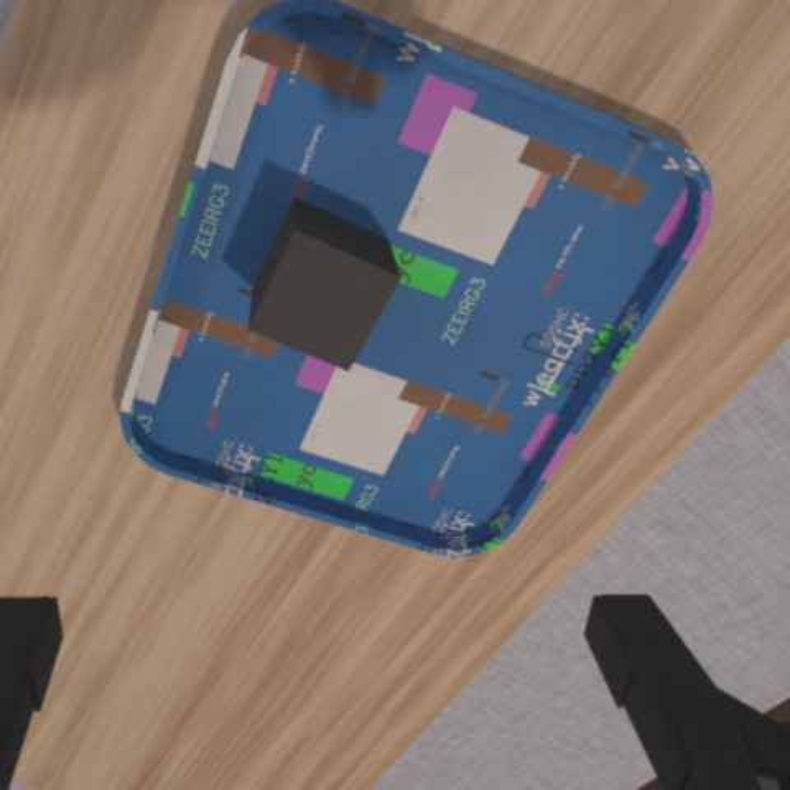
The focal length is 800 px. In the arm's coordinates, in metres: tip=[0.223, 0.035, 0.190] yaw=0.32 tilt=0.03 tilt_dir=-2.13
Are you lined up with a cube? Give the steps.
Cube: at (323, 285)
Going straight down, the gripper lands at: (311, 315)
Gap right in the picture ~ 0.003 m
Gap up in the picture ~ 0.010 m
Picture right, in the arm's axes = (cos(yaw), sin(yaw)) = (cos(0.32), sin(0.32)) = (0.949, 0.315)
Picture up, in the arm's axes = (-sin(yaw), cos(yaw)) = (-0.315, 0.949)
Move = gap right * picture right + gap up * picture up = 0.003 * (0.949, 0.315) + 0.010 * (-0.315, 0.949) = (0.000, 0.010) m
New position = tip + move = (0.223, 0.035) + (0.000, 0.010) = (0.223, 0.045) m
Length of the move = sqrt(0.000**2 + 0.010**2) = 0.010 m
Lined up (within 0.02 m)? 0.010 < 0.02, so yes
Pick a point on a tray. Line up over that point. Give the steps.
Tray: at (479, 306)
Going straight down, the gripper lands at: (311, 315)
Gap right in the picture ~ 0.064 m
Gap up in the picture ~ -0.012 m
Picture right, in the arm's axes = (cos(yaw), sin(yaw)) = (cos(0.32), sin(0.32)) = (0.949, 0.315)
Picture up, in the arm's axes = (-sin(yaw), cos(yaw)) = (-0.315, 0.949)
Move = gap right * picture right + gap up * picture up = 0.064 * (0.949, 0.315) + (-0.012) * (-0.315, 0.949) = (0.065, 0.009) m
New position = tip + move = (0.223, 0.035) + (0.065, 0.009) = (0.288, 0.044) m
Length of the move = sqrt(0.065**2 + 0.009**2) = 0.066 m
Lined up before the move (within 0.02 m)? 0.066 >= 0.02, so no
